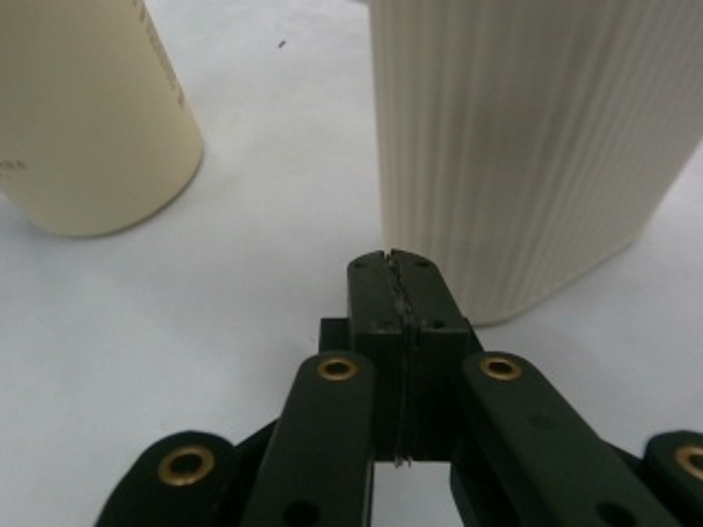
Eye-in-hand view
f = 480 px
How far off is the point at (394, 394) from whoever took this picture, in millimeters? 80 mm.
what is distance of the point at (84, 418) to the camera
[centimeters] 14.5 cm.
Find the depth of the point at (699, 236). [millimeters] 161 mm.
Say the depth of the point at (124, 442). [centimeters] 13.9 cm.
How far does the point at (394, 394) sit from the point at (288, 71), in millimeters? 198 mm.
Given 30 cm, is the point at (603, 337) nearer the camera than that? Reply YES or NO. YES.
